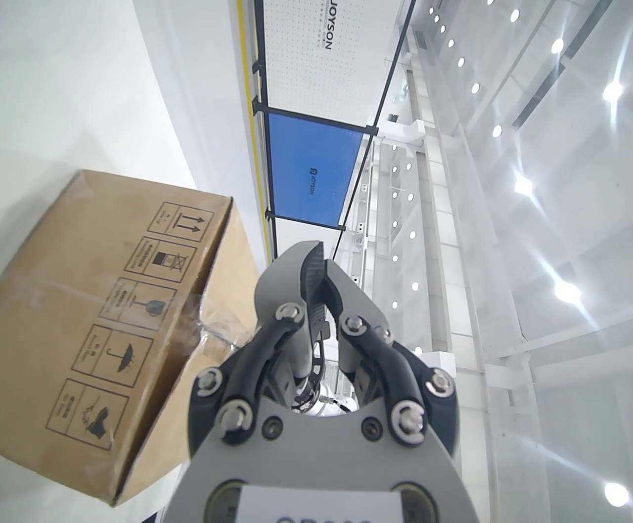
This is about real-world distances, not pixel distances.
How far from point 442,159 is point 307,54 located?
16.718 feet

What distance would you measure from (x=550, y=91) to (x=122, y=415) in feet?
18.678

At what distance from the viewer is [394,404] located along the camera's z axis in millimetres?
63

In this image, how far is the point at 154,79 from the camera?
0.286 meters

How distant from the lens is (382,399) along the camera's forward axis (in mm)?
67

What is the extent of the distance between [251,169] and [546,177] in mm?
4434

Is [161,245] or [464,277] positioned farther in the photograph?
[464,277]

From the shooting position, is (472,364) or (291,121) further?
(472,364)

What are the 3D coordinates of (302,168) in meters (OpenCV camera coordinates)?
(-0.225, -1.066, 2.690)

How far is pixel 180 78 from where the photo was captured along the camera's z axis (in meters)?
1.170

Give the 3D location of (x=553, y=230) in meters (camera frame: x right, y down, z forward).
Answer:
(3.513, -0.470, 3.406)

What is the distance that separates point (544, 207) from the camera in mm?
3553

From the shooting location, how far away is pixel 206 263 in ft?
0.661

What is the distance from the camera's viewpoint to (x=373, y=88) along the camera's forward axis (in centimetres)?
194.1

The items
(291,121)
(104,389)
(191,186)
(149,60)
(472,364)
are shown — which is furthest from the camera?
(472,364)

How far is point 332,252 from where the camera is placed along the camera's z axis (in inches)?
156.90

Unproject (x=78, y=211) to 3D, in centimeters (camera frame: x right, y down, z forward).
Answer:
(-22.4, -4.6, 20.4)

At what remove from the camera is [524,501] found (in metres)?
3.230

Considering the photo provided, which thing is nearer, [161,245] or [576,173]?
[161,245]

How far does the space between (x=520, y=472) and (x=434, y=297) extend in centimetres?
333.2

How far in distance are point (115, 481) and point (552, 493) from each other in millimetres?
5493

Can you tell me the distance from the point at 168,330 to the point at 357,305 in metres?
0.147

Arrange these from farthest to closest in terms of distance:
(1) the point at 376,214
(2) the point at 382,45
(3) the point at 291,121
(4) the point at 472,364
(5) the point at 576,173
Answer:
1. (1) the point at 376,214
2. (4) the point at 472,364
3. (5) the point at 576,173
4. (3) the point at 291,121
5. (2) the point at 382,45
